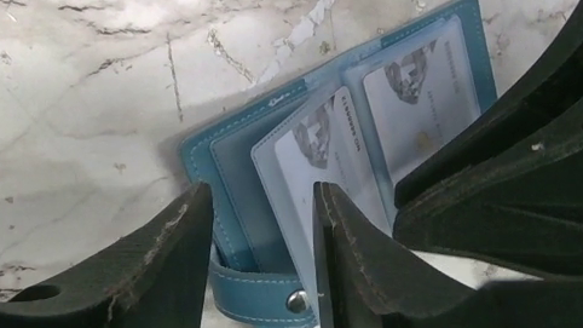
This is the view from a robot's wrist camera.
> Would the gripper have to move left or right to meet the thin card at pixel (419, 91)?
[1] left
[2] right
2
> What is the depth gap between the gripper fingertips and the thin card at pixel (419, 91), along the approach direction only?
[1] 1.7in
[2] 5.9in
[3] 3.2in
3
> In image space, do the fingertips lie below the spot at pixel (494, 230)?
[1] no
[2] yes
1
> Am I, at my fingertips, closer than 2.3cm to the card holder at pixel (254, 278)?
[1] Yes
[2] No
2
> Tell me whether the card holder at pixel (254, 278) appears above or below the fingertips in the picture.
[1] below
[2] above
1
